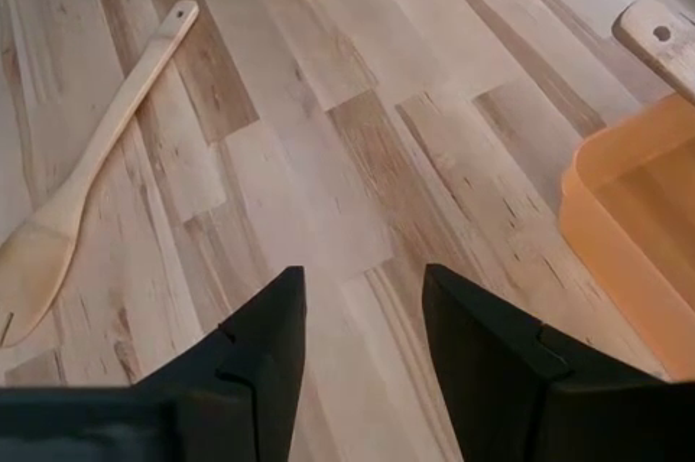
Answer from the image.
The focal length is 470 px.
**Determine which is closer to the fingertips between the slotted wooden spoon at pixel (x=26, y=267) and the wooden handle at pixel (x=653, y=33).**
the wooden handle

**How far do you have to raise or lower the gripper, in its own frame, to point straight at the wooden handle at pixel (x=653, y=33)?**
2.1 inches up

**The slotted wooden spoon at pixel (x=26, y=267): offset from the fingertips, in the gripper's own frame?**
8.7 inches left / 4.0 inches down / 7.4 inches forward

